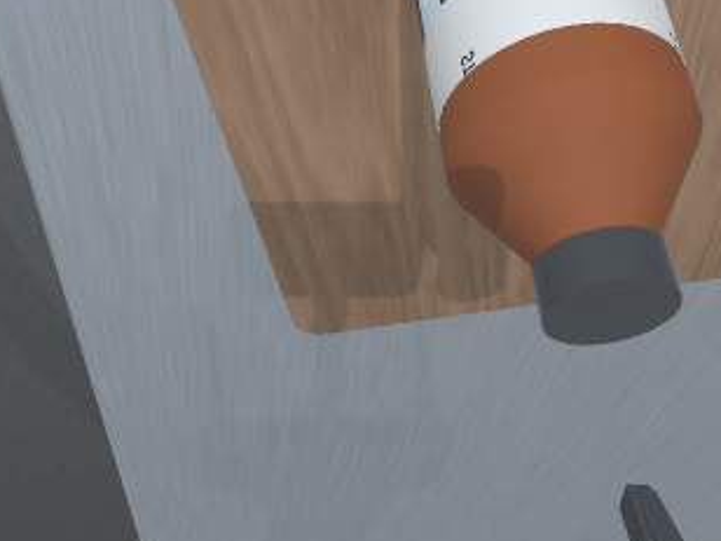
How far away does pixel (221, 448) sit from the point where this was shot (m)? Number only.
0.645

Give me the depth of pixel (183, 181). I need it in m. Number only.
0.403

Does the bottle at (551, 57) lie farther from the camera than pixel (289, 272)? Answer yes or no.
No

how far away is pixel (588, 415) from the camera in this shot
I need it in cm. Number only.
65.5

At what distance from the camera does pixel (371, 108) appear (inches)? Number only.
14.9

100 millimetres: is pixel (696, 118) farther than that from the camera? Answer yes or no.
Yes

